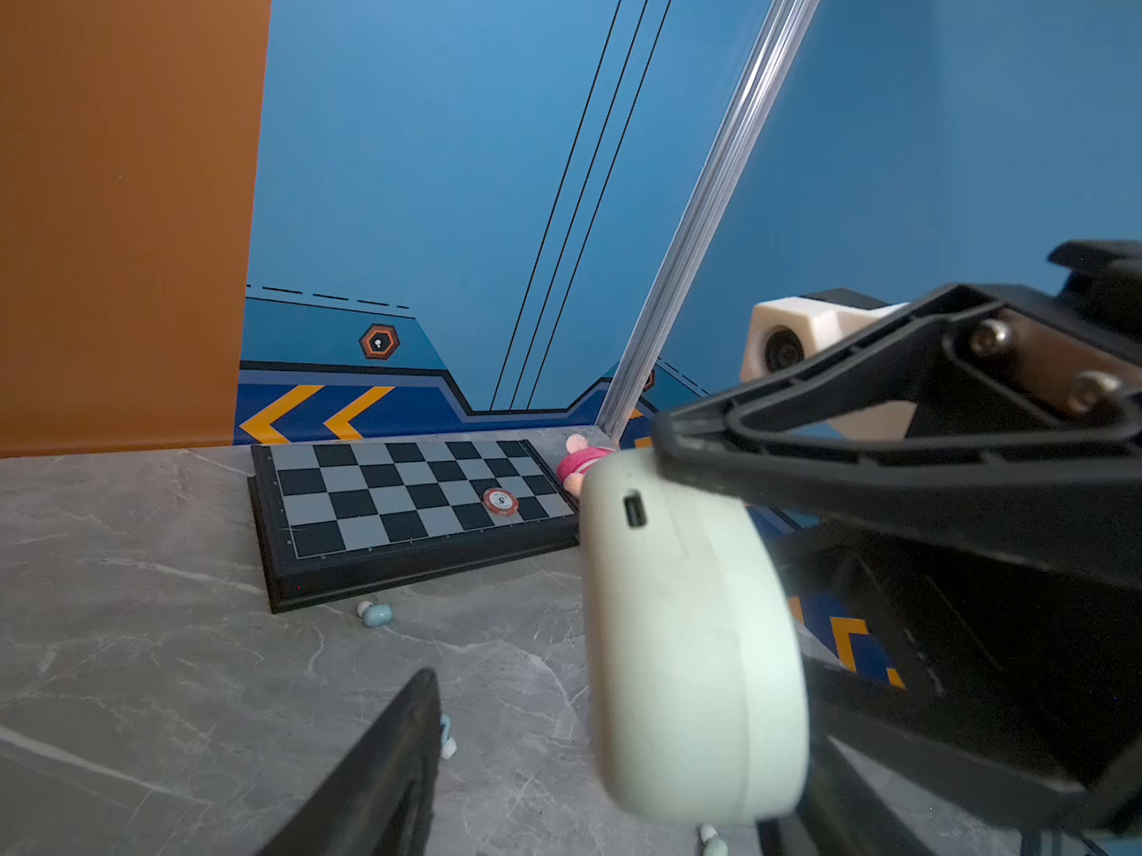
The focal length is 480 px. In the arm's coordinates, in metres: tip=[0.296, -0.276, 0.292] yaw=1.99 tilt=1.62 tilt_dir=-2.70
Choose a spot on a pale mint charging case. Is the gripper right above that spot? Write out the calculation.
Pale mint charging case: at (689, 644)
Spot straight below the gripper: (589, 696)
Error right in the image ≈ -0.002 m
Error up in the image ≈ -0.021 m, ignoring height (the point only appears above the landing spot because of the viewpoint)
Image right, in the arm's axes = (cos(yaw), sin(yaw)) = (cos(1.99), sin(1.99)) = (-0.407, 0.913)
Image up, in the arm's axes = (-sin(yaw), cos(yaw)) = (-0.913, -0.407)
Move = error right × image right + error up × image up = -0.002 × (-0.407, 0.913) + (-0.021) × (-0.913, -0.407) = (0.020, 0.007) m
New position = tip + move = (0.296, -0.276) + (0.020, 0.007) = (0.316, -0.269) m
Distance to move = √(0.020² + 0.007²) = 0.021 m
Lined up (within 0.02 m)? 0.021 ≥ 0.02, so no
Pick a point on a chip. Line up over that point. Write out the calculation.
Chip: at (500, 501)
Spot straight below the gripper: (589, 696)
Error right in the image ≈ -0.006 m
Error up in the image ≈ 0.388 m
Image right, in the arm's axes = (cos(yaw), sin(yaw)) = (cos(1.99), sin(1.99)) = (-0.407, 0.913)
Image up, in the arm's axes = (-sin(yaw), cos(yaw)) = (-0.913, -0.407)
Move = error right × image right + error up × image up = -0.006 × (-0.407, 0.913) + 0.388 × (-0.913, -0.407) = (-0.352, -0.163) m
New position = tip + move = (0.296, -0.276) + (-0.352, -0.163) = (-0.056, -0.439) m
Distance to move = √((-0.352)² + (-0.163)²) = 0.388 m
Lined up to begin with (within 0.02 m)? 0.388 ≥ 0.02, so no
